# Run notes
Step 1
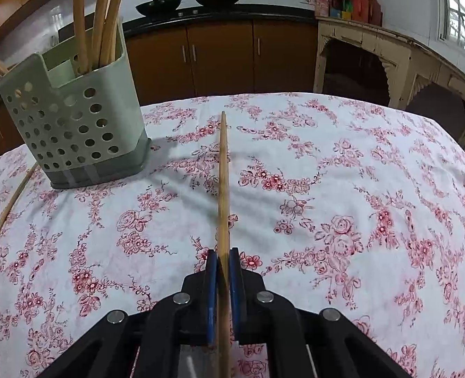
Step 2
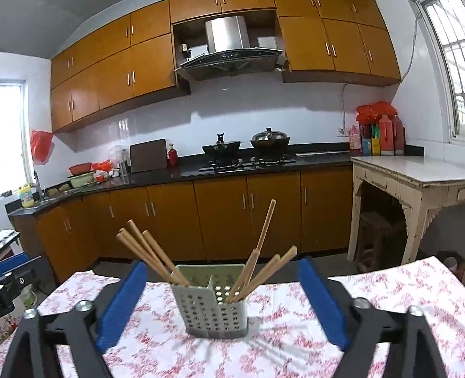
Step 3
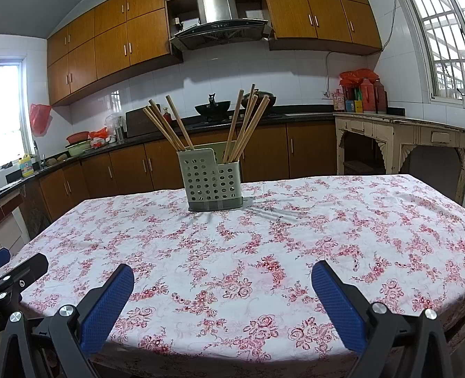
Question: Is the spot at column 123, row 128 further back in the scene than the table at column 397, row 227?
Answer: Yes.

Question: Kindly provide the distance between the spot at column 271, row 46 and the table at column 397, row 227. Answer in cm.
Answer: 204.0 cm.

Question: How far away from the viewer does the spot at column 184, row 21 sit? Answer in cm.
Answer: 174.2 cm.

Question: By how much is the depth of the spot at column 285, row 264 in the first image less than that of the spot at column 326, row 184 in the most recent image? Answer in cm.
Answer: 44.9 cm.

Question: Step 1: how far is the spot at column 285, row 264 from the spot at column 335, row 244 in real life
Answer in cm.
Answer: 4.1 cm.

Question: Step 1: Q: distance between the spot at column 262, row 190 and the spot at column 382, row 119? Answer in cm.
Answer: 27.8 cm.

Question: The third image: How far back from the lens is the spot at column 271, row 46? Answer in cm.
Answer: 173.9 cm.

